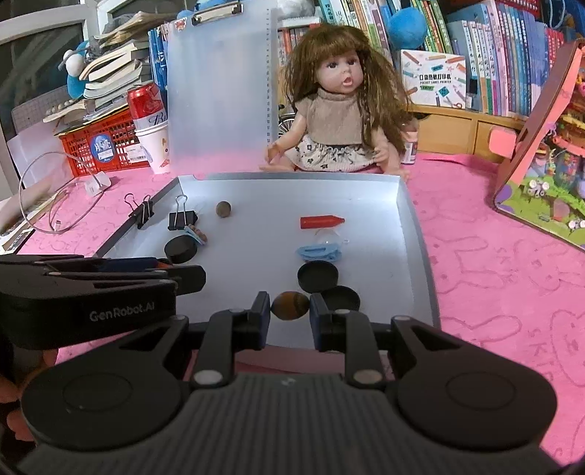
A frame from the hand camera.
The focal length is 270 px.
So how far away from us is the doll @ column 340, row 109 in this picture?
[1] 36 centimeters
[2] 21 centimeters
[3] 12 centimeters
[1] 36 centimeters

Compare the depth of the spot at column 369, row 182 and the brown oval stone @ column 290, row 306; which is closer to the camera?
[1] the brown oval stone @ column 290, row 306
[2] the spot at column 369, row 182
[1] the brown oval stone @ column 290, row 306

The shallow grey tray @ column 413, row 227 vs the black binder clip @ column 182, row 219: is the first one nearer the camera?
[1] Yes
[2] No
[1] Yes

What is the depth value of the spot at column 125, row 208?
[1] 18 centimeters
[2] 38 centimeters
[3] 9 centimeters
[2] 38 centimeters

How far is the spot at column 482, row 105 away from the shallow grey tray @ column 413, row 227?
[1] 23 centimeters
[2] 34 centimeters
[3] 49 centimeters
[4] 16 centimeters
[2] 34 centimeters

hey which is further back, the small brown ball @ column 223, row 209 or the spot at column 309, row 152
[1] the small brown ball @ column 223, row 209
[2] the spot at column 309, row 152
[2] the spot at column 309, row 152

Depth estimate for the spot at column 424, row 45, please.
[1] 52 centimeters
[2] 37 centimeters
[2] 37 centimeters

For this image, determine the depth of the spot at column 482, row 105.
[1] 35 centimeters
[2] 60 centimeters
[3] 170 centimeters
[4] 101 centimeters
[1] 35 centimeters

